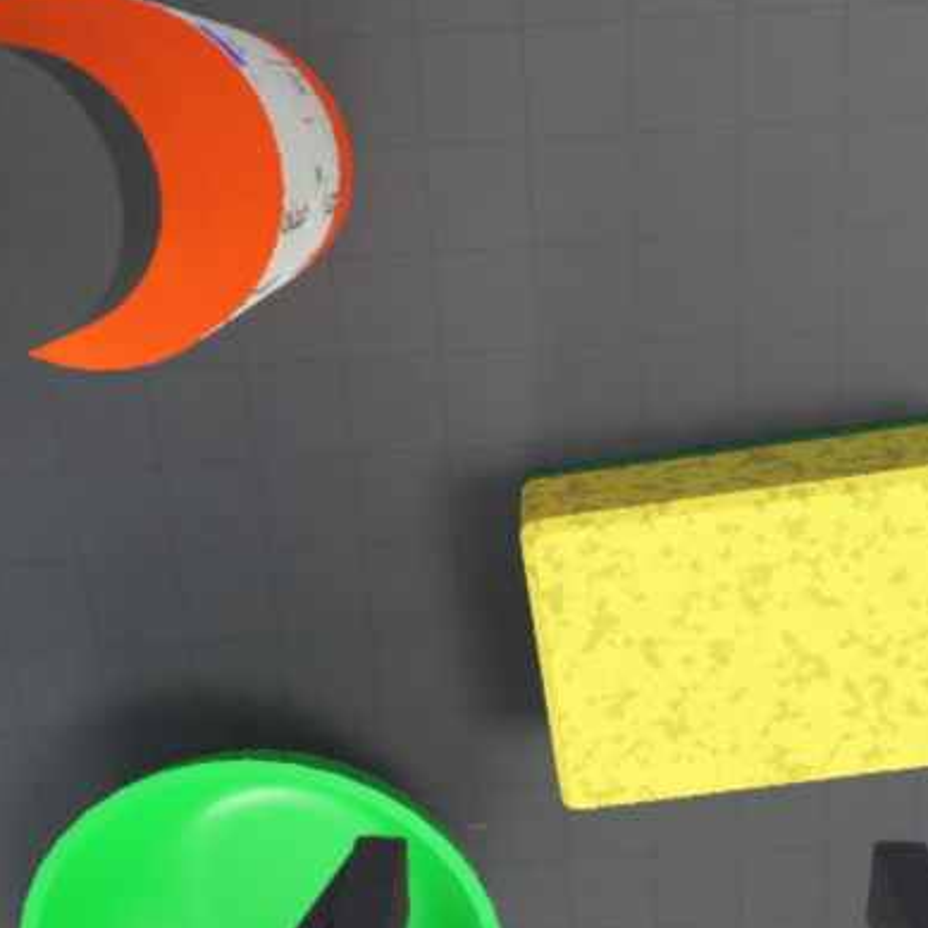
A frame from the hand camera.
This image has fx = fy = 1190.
Q: How much more forward travel do the fingers need to be level with the sponge at pixel <788, 607>?
(1) 52 millimetres
(2) 85 millimetres
(3) 138 millimetres
A: (2) 85 millimetres
Q: My fingers need to get to the bottle at pixel <75, 177>. Left or right, up or down, forward or back, by how much each?
(1) right: 54 millimetres, down: 66 millimetres and forward: 16 millimetres
(2) left: 54 millimetres, down: 66 millimetres and forward: 16 millimetres
(3) left: 54 millimetres, up: 66 millimetres and forward: 16 millimetres
(4) right: 54 millimetres, up: 66 millimetres and forward: 16 millimetres
A: (3) left: 54 millimetres, up: 66 millimetres and forward: 16 millimetres
Q: How far does the hand need to go straight ahead to be even with the bowl at pixel <223, 900>?
(1) 49 millimetres
(2) 113 millimetres
(3) 75 millimetres
A: (2) 113 millimetres
